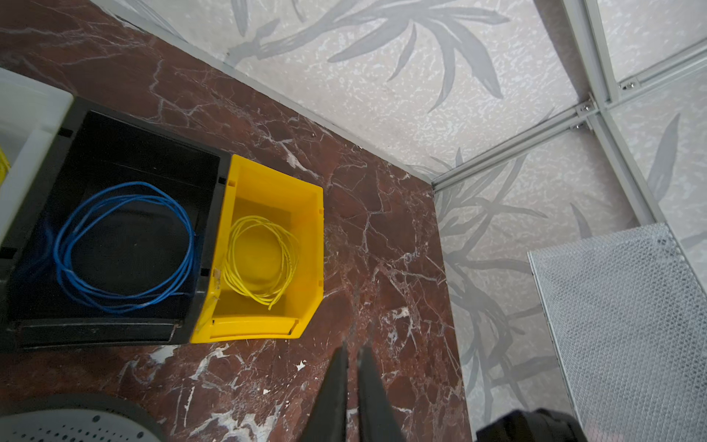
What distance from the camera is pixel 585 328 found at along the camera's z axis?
45.7 centimetres

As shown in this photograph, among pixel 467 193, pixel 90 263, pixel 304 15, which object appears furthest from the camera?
pixel 467 193

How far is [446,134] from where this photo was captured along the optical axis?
1.972 ft

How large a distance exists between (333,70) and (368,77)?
65mm

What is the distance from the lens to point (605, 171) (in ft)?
1.619

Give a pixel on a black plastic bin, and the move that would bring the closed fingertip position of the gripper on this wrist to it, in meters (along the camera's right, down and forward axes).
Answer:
(126, 153), offset (-0.227, -0.114, 0.156)

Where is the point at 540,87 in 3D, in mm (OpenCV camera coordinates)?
(374, -247, 491)

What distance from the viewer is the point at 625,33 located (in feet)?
1.320

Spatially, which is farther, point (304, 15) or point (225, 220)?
point (304, 15)

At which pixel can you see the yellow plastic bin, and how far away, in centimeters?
[275,183], 31.0 centimeters

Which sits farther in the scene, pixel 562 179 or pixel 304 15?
pixel 562 179

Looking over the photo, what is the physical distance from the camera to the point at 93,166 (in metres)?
0.247

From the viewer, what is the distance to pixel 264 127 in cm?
40.6

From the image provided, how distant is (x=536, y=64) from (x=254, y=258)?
57.3 cm

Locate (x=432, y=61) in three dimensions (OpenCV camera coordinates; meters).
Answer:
(0.143, -0.262, 0.438)

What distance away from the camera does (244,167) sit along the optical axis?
27.9 cm

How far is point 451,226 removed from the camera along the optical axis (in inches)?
28.64

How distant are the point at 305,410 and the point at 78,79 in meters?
0.399

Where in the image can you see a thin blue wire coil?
(63, 252)

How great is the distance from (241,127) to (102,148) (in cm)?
17.1
